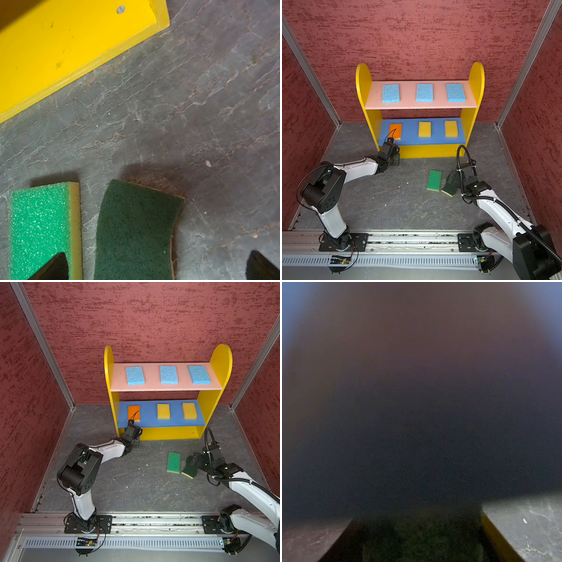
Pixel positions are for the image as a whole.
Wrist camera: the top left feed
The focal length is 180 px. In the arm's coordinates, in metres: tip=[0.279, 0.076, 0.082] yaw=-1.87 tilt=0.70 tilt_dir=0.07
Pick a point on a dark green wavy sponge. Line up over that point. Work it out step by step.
Dark green wavy sponge: pixel (134, 249)
Where the gripper would land: (171, 241)
Error right in the picture ≈ -0.029 m
Error up in the picture ≈ -0.006 m
Picture right, in the arm's axes = (cos(yaw), sin(yaw)) = (cos(-1.87), sin(-1.87)) = (-0.295, -0.956)
Picture up, in the arm's axes = (-sin(yaw), cos(yaw)) = (0.956, -0.295)
Move = error right × picture right + error up × picture up = -0.029 × (-0.295, -0.956) + (-0.006) × (0.956, -0.295) = (0.003, 0.029) m
Goal = tip + move = (0.279, 0.076) + (0.003, 0.029) = (0.282, 0.105) m
Distance to move = √(0.003² + 0.029²) = 0.029 m
Lined up already (within 0.02 m)? 0.029 ≥ 0.02, so no
